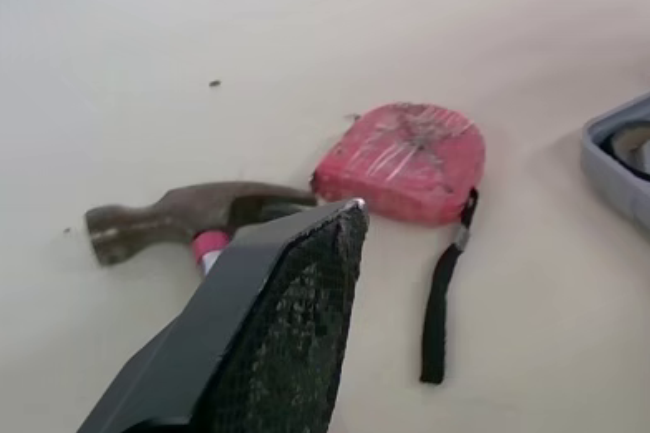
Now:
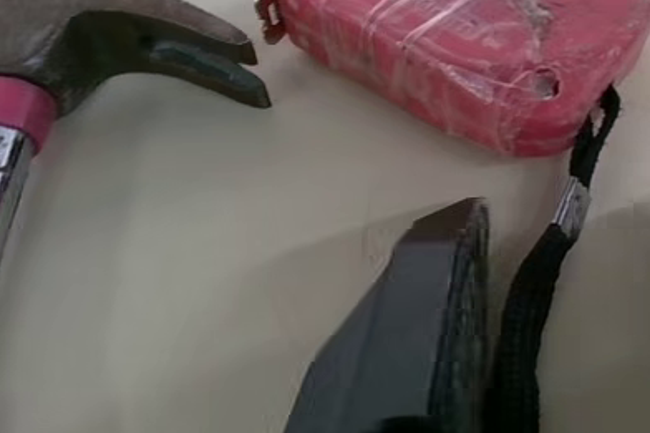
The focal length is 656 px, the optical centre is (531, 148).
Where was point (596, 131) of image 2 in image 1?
[470, 206]
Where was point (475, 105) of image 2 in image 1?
[420, 204]
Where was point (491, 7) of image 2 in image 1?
[417, 163]
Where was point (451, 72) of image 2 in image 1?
[408, 192]
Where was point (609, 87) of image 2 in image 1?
[472, 187]
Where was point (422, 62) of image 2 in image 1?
[394, 190]
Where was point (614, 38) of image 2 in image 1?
[471, 167]
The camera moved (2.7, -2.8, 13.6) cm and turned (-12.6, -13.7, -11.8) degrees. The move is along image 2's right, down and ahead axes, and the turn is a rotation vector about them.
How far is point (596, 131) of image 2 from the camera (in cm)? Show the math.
In image 1: (470, 206)
Lens distortion: small
With the camera's turn undone = (470, 206) rotated by (12.6, 13.7, 11.8) degrees = (632, 64)
Disparity in y = 64 - 131 = -67 px
Pixels from centre = 64 - 148 = -84 px
Depth = (focal length * move down - pixels from centre * move ahead) / disparity = (656 * (-2.8) - (-84) * 13.6) / (-67) = (-1836.8 - (-1142.4)) / (-67) = -694.4 / (-67) = 10.4 cm
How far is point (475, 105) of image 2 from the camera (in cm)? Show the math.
In image 1: (420, 204)
Lens distortion: small
With the camera's turn undone = (420, 204) rotated by (12.6, 13.7, 11.8) degrees = (583, 52)
Disparity in x = 583 - 475 = 108 px
Pixels from centre = 583 - 531 = 52 px
Depth = (focal length * move right - pixels from centre * move ahead) / disparity = (656 * 2.7 - 52 * 13.6) / 108 = (1771.2 - 707.2) / 108 = 1064 / 108 = 9.9 cm
